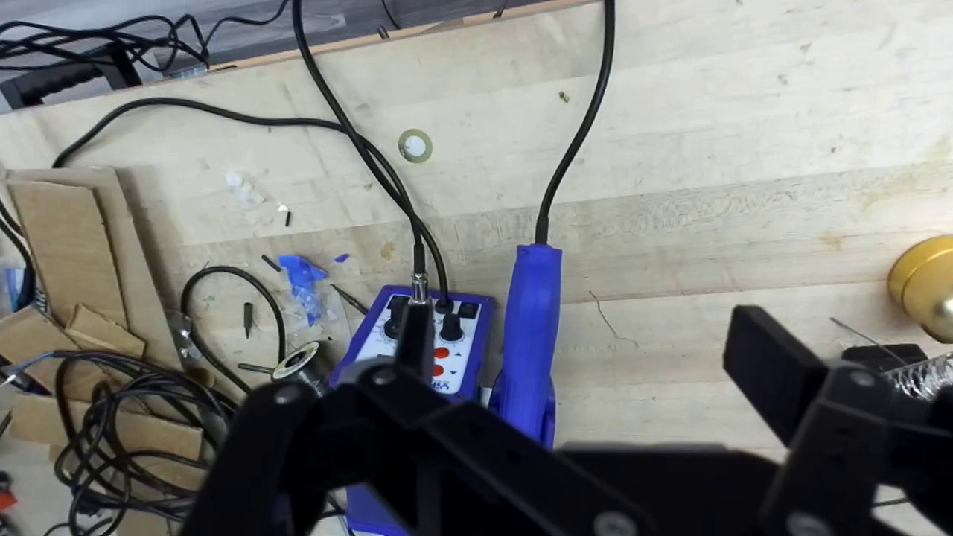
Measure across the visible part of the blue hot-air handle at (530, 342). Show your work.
True size ≈ 3.5 cm
Opposite edges: (504, 340), (555, 344)
Size in pixels = √((555 - 504)² + (344 - 340)²) = 51 px
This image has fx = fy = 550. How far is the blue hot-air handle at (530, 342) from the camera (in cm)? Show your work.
Distance = focal length × true size / size in pixels = 550 × 3.5 / 51 = 37.7 cm
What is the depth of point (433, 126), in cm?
41.1
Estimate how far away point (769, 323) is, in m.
0.142
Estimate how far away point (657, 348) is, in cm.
47.5
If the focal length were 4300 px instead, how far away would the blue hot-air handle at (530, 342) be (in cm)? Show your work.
Distance = focal length × true size / size in pixels = 4300 × 3.5 / 51 = 295.1 cm
